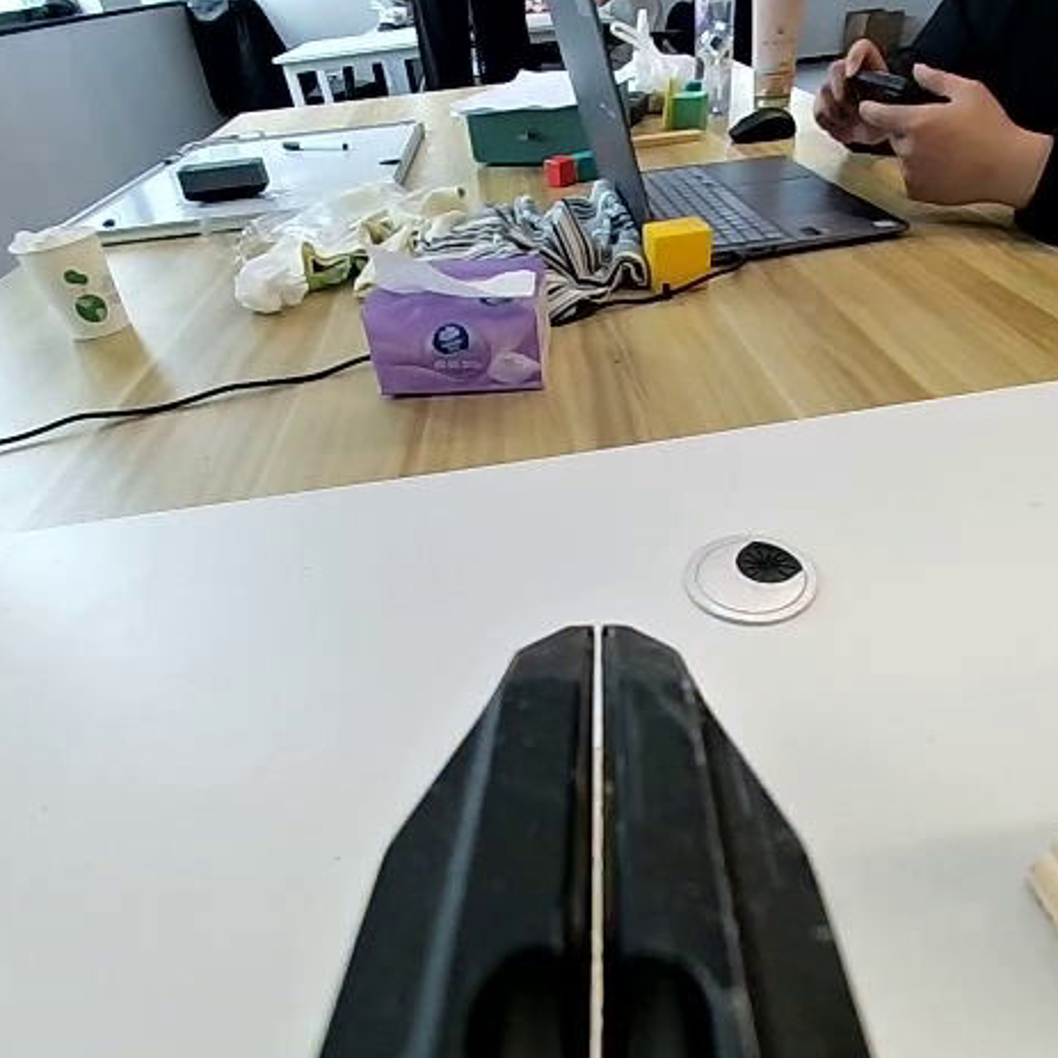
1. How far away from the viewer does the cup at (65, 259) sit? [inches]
Somewhere near 22.1 inches.
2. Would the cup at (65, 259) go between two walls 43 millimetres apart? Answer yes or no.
No
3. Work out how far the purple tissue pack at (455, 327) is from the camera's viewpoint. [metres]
Depth: 0.448 metres.
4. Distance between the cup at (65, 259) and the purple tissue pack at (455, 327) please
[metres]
Estimated: 0.369 metres.
